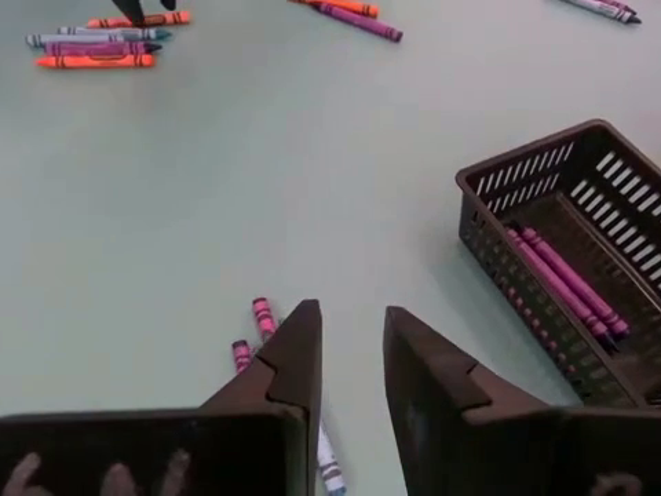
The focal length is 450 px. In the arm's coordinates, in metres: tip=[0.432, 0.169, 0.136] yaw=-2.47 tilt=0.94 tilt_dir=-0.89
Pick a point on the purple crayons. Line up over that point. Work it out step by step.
Purple crayons: at (260, 316)
Going straight down, the gripper lands at: (340, 431)
Gap right in the picture ≈ -0.041 m
Gap up in the picture ≈ 0.057 m
Picture right, in the arm's axes = (cos(yaw), sin(yaw)) = (cos(-2.47), sin(-2.47)) = (-0.783, -0.622)
Picture up, in the arm's axes = (-sin(yaw), cos(yaw)) = (0.622, -0.783)
Move = gap right · picture right + gap up · picture up = -0.041 · (-0.783, -0.622) + 0.057 · (0.622, -0.783) = (0.068, -0.019) m
New position = tip + move = (0.432, 0.169) + (0.068, -0.019) = (0.500, 0.150) m
Distance to move = √(0.068² + (-0.019)²) = 0.071 m
Already lined up (within 0.02 m)? 0.071 ≥ 0.02, so no
